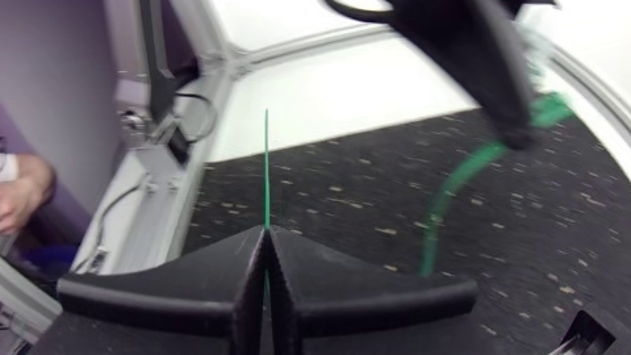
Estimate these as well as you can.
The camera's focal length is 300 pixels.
- Find the depth of the point at column 488, row 75. A rough figure will do.
- 0.09 m
- Find the depth of the point at column 70, row 178. A rough figure will do.
- 1.00 m
- Find the depth of the point at column 512, row 182. A rough figure will do.
- 0.29 m
- Find the depth of the point at column 316, row 90. A rough figure will do.
- 0.55 m
